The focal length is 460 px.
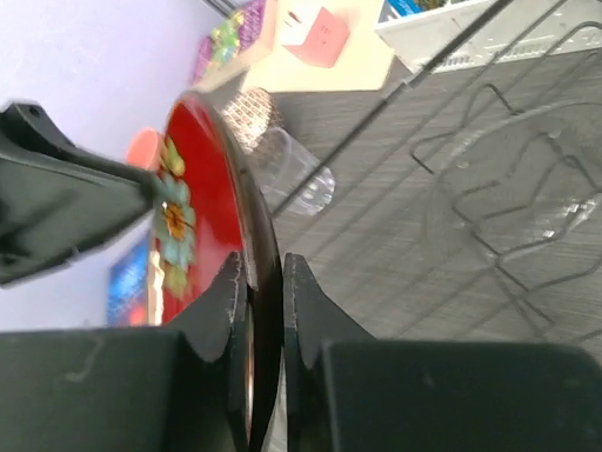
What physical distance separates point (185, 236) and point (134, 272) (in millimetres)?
582

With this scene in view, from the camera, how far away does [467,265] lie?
1.340 feet

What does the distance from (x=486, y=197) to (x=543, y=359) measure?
0.411 m

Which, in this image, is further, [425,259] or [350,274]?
[350,274]

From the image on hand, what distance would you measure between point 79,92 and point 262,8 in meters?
0.339

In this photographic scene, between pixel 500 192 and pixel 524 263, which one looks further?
pixel 500 192

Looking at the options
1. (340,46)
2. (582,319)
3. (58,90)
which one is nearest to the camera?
(582,319)

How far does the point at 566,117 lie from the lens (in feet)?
1.291

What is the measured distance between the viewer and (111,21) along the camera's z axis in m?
0.765

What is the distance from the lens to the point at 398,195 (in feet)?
1.581

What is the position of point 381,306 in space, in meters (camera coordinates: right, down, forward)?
(0.077, 0.077, 0.451)

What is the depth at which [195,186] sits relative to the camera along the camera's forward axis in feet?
0.647

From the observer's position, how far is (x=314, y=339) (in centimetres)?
7.9

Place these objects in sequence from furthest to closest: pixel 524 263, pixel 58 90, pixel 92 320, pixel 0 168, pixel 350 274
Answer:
pixel 92 320 → pixel 58 90 → pixel 350 274 → pixel 524 263 → pixel 0 168

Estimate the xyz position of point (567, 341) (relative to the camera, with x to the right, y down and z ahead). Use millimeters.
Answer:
(191, 83, 340)

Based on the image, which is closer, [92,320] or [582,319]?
[582,319]

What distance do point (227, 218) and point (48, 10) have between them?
72.5cm

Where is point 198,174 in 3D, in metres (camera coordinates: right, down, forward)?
(-0.043, -0.022, 0.192)

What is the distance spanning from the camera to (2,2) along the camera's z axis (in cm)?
65.3

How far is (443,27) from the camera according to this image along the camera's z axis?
1.399ft

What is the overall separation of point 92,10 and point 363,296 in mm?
659

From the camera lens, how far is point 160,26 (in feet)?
2.720
